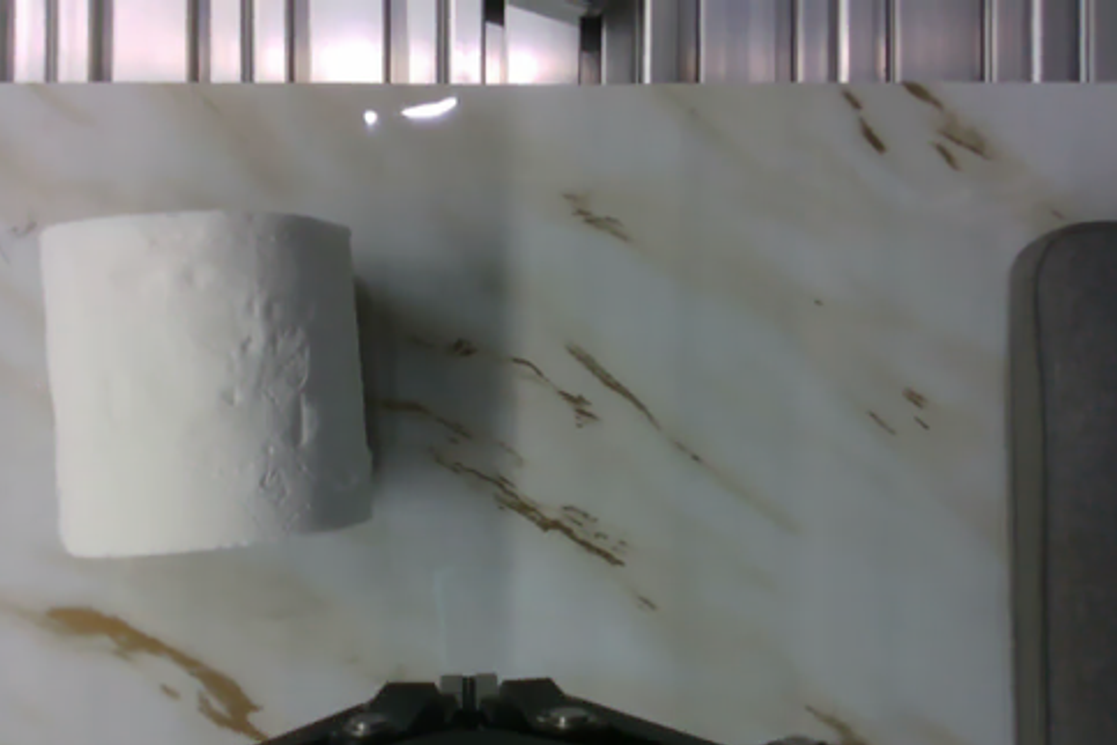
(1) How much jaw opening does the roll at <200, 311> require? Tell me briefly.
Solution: Somewhere near 3.9 inches.
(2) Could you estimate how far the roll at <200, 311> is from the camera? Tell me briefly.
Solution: Depth: 12.8 inches.
